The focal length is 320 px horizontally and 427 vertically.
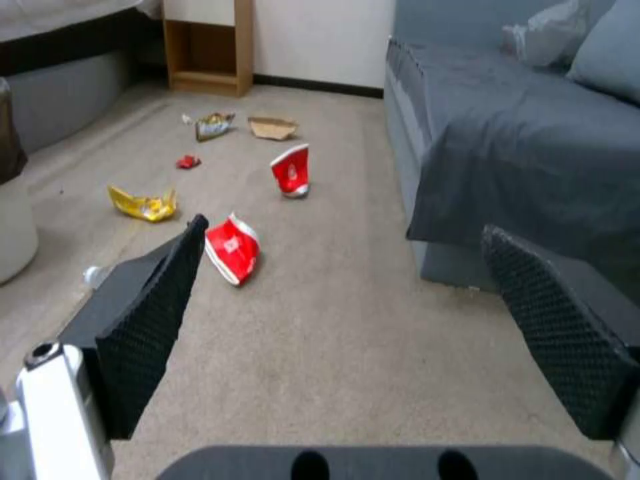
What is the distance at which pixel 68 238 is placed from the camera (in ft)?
2.461

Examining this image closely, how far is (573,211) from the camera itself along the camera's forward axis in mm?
578

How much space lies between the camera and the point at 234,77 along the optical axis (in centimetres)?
175.7

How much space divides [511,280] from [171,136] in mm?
1372

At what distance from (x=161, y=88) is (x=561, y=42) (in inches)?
70.02

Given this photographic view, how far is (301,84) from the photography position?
199.2cm

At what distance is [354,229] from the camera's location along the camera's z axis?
2.839ft

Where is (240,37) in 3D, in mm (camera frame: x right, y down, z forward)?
(-412, -789, 1683)

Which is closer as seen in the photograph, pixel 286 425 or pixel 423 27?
pixel 286 425

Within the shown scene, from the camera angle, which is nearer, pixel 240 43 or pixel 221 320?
pixel 221 320

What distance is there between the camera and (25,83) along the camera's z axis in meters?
1.023

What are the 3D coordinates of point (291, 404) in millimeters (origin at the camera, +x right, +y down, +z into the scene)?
(-42, 182, 483)

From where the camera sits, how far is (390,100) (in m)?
1.382

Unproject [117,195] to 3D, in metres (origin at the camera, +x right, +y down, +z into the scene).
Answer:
(-0.512, -0.085, 0.823)

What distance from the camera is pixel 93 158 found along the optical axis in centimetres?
107.5

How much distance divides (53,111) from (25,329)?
2.758 feet

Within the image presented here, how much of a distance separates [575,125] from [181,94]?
169.2cm

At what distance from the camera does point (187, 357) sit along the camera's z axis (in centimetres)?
53.1

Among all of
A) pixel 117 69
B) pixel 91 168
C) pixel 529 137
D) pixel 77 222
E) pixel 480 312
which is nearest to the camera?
pixel 529 137

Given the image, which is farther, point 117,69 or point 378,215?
point 117,69

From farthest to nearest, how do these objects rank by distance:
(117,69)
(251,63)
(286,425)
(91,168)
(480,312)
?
1. (251,63)
2. (117,69)
3. (91,168)
4. (480,312)
5. (286,425)

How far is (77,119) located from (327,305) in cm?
118.9

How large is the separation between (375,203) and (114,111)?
3.956ft
